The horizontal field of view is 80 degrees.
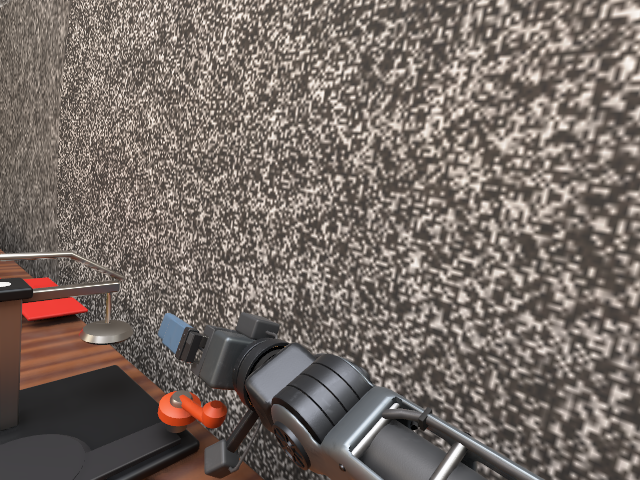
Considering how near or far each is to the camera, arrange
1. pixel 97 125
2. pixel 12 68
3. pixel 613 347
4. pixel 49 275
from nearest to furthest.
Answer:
pixel 613 347
pixel 97 125
pixel 49 275
pixel 12 68

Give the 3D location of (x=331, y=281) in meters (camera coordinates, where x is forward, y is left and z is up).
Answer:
(0.535, -0.016, -0.059)

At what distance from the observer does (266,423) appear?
0.332 metres

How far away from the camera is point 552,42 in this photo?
1.187 ft

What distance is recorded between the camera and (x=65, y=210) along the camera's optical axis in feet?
3.895

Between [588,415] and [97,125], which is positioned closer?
[588,415]

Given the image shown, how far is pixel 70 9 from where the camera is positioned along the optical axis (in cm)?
112.3

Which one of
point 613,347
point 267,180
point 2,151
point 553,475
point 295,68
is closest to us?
point 613,347

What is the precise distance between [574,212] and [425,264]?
6.15 inches

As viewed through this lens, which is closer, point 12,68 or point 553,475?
point 553,475

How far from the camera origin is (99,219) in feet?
3.370

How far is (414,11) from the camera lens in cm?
44.8

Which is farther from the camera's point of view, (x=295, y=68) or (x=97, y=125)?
(x=97, y=125)

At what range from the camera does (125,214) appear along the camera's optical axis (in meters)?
0.930

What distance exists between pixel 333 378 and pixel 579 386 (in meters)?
0.242

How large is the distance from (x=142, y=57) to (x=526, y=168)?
33.35 inches

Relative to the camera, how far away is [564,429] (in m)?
0.363

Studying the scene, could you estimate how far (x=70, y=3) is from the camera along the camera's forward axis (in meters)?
1.122

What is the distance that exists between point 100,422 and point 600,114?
60.3 cm

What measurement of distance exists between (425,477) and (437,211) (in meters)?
0.283

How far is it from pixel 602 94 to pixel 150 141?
81.3cm

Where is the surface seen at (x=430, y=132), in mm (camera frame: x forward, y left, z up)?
(439, -128, 124)

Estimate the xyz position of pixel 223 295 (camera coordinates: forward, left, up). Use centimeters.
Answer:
(69.2, 17.6, -10.1)
